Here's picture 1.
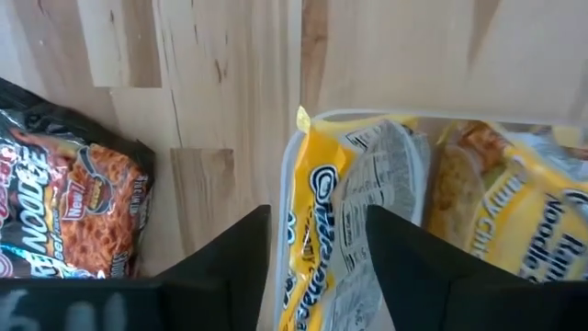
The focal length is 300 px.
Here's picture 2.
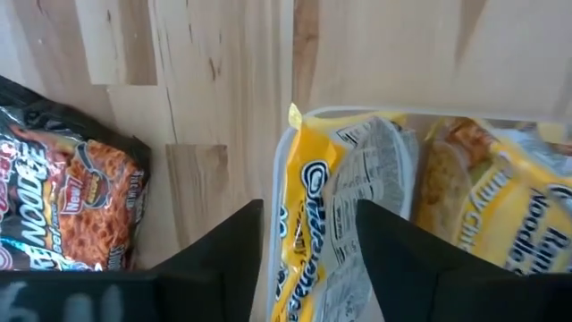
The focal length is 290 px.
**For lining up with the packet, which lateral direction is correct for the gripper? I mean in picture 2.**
left

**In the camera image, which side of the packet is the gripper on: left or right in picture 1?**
right

